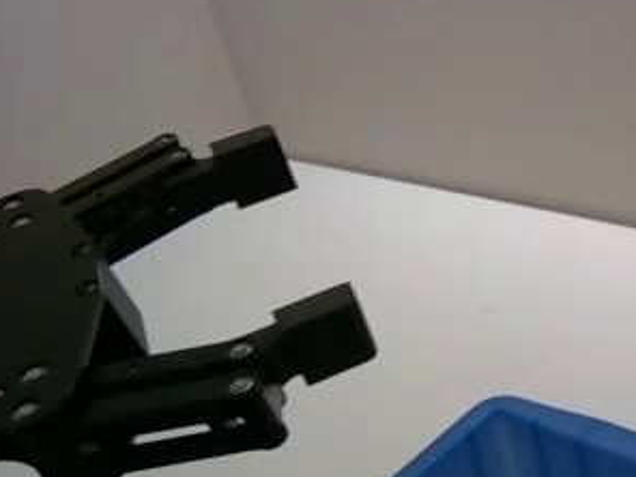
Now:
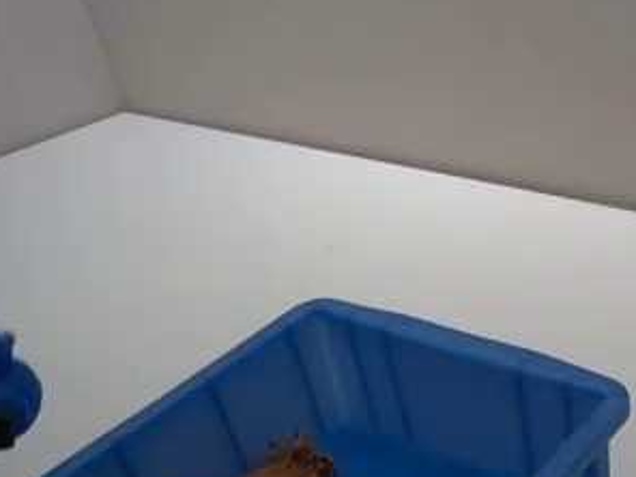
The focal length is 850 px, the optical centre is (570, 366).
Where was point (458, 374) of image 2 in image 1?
out of view
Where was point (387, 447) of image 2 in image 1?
out of view
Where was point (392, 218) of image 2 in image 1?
[549, 274]
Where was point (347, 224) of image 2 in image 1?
[501, 282]
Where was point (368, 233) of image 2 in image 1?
[525, 292]
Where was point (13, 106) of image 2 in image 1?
hidden
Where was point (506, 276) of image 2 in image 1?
out of view
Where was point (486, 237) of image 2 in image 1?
out of view
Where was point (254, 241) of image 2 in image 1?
[406, 302]
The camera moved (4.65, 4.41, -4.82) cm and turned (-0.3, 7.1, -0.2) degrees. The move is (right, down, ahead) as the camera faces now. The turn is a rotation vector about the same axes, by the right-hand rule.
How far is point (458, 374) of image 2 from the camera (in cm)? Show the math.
In image 1: out of view, so can't triangulate
Depth ~ 37.6 cm
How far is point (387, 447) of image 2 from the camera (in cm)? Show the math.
In image 1: out of view, so can't triangulate
Depth ~ 42.0 cm
